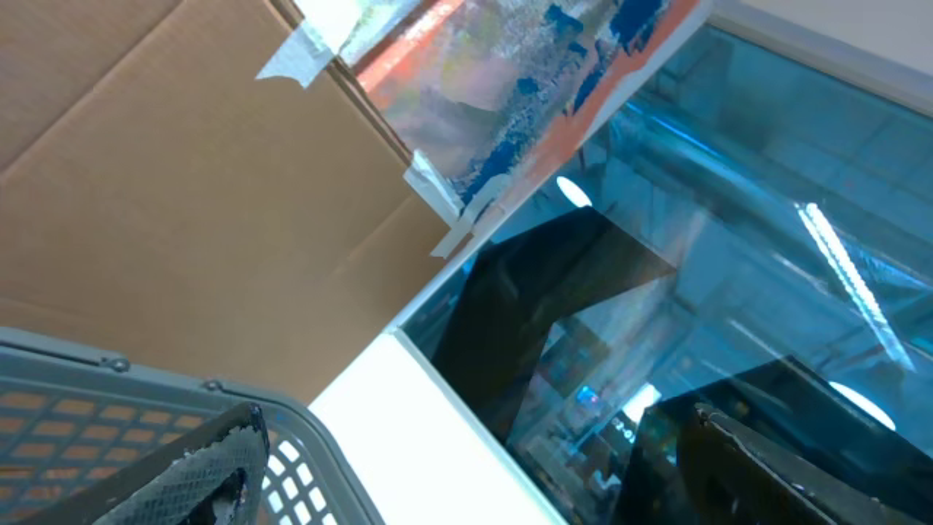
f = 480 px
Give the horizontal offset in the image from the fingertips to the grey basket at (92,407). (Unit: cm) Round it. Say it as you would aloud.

Thirty-one centimetres to the left

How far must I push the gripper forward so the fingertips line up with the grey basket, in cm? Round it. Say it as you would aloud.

Twenty-three centimetres

